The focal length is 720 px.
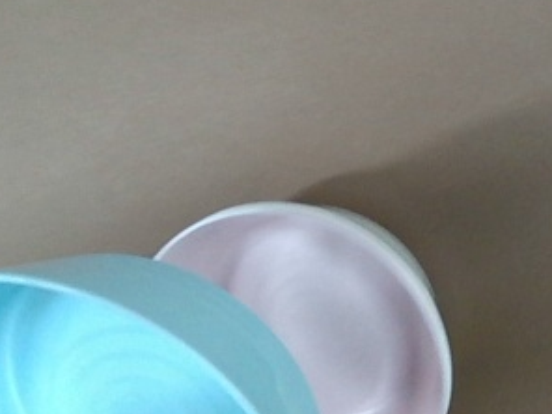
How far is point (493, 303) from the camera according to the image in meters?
0.272

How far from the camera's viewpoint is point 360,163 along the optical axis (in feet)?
0.919

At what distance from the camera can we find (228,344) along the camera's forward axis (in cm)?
14.6

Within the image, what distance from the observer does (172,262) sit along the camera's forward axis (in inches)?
11.19

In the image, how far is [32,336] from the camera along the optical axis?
19.2 cm

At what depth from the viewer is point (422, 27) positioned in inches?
10.34

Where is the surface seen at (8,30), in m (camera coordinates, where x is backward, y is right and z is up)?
(-0.316, -0.109, 0.072)

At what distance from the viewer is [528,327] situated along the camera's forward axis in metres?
0.269

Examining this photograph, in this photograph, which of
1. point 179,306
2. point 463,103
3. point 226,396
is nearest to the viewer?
point 179,306

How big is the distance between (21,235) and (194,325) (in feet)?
0.710

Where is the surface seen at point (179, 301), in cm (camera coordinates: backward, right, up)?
(-15.0, -1.9, -1.9)

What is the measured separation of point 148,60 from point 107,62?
0.018 m

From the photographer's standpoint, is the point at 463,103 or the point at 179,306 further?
the point at 463,103

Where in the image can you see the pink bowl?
[334,329]

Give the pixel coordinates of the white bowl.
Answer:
(407, 258)

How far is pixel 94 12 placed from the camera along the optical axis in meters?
0.301

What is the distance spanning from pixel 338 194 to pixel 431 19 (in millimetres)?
75

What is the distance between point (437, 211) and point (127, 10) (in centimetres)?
14.5

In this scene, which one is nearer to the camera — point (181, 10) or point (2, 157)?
point (181, 10)
